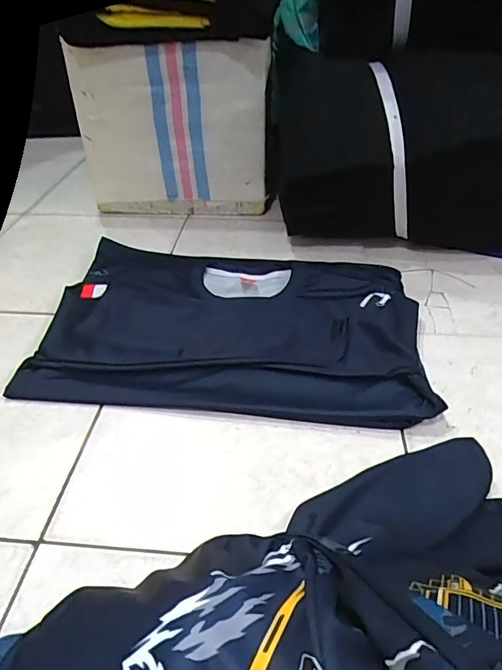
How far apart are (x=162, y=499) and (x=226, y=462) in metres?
0.086

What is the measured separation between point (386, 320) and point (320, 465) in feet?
0.931

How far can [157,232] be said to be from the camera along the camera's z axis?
3.370 feet

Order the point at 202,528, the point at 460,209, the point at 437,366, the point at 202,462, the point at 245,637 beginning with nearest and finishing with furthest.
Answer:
1. the point at 245,637
2. the point at 202,528
3. the point at 202,462
4. the point at 437,366
5. the point at 460,209

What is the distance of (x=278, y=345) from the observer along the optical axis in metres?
0.704

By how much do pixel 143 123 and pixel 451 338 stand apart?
0.725 meters

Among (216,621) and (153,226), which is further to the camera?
(153,226)

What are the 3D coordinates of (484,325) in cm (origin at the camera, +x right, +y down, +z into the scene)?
(38.8, -1.5, 79.5)

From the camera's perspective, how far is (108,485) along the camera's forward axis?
21.73 inches

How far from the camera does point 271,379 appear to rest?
660 millimetres

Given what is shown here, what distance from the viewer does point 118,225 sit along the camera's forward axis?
1.048 m

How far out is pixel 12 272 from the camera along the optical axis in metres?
0.896

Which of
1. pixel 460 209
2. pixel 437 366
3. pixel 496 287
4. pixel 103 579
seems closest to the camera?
pixel 103 579

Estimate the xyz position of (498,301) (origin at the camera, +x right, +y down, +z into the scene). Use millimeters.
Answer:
(439, -59, 849)

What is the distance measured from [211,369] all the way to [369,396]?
22.0 cm

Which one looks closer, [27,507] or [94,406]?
[27,507]

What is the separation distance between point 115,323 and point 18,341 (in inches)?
5.80

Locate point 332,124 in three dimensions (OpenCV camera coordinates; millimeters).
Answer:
(142, -364, 828)

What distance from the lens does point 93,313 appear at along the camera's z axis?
0.771 meters

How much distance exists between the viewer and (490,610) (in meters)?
0.295

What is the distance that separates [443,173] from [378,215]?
146mm

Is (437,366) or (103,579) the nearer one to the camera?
(103,579)

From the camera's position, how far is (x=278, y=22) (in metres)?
1.195
